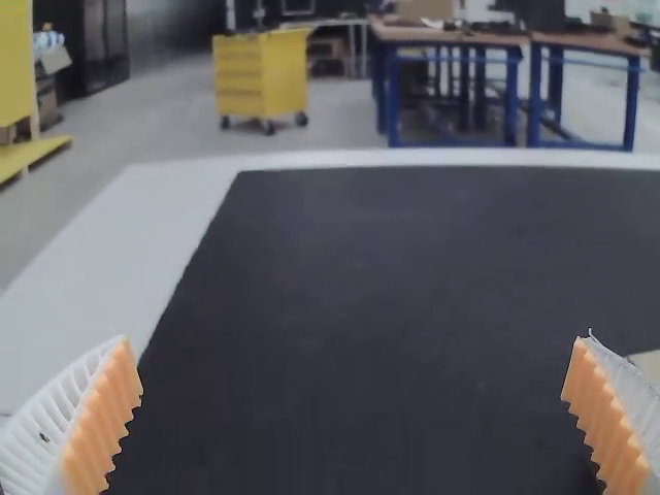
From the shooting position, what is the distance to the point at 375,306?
53.7 centimetres

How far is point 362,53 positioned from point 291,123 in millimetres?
2753

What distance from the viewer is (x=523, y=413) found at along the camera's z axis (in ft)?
1.281

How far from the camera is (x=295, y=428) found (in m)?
0.385

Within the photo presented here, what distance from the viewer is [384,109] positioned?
15.201ft

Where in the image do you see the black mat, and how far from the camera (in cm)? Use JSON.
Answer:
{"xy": [391, 258], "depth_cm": 63.3}

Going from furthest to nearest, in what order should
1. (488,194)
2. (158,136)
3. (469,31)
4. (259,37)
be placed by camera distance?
(158,136), (259,37), (469,31), (488,194)

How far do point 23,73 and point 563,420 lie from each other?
5.261 metres

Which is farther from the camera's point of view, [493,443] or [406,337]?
[406,337]

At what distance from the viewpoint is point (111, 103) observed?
6646 millimetres

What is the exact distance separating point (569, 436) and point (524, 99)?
4563 mm

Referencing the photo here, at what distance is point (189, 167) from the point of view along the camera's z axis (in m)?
1.002

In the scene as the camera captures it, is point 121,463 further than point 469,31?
No

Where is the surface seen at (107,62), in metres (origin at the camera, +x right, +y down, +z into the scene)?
(-3.522, -2.776, 6.915)

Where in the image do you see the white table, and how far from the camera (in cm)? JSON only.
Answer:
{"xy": [113, 269], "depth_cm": 62.4}

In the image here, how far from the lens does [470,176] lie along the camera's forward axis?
90.2cm

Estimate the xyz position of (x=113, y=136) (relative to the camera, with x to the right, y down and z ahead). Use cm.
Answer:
(-227.3, -114.0, 480.4)

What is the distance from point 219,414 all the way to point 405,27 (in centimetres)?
317.3

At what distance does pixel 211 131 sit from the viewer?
4.659 metres
